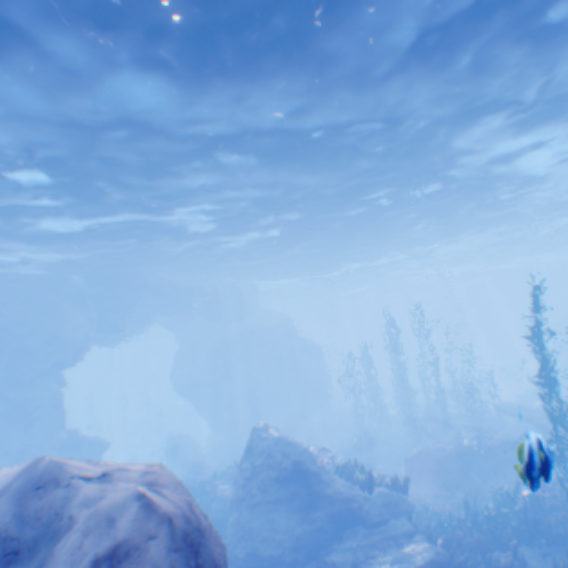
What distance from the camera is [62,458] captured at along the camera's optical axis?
6.77 metres

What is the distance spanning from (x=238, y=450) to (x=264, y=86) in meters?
30.9

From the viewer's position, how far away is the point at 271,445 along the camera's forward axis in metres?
16.0

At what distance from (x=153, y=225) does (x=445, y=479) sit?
15198mm

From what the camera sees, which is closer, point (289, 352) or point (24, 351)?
point (24, 351)

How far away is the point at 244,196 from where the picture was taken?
72.4 ft

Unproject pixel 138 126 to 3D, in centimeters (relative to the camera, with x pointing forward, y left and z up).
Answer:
(1496, 349, 392)

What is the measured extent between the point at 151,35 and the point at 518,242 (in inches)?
1590

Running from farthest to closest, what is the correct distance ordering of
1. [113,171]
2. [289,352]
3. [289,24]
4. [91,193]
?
1. [289,352]
2. [91,193]
3. [113,171]
4. [289,24]

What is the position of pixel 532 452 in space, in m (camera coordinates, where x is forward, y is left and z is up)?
(5.48, -2.47, -1.67)

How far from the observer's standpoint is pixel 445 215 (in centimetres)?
3073

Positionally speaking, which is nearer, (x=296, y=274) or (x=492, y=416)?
(x=492, y=416)

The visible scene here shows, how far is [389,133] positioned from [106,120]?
8.20 meters

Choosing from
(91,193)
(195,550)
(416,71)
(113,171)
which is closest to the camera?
(195,550)

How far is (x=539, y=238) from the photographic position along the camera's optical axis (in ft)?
149

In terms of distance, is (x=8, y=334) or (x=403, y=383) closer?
(x=8, y=334)

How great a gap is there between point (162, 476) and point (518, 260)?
191 feet

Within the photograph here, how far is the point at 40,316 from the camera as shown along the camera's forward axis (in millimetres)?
29440

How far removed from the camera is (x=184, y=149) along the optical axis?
16822mm

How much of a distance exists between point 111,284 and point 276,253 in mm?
8944

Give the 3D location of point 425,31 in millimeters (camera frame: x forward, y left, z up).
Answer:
(12206, -3097, 5437)

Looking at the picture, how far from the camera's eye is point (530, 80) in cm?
1531

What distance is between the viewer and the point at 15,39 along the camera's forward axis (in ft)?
35.7
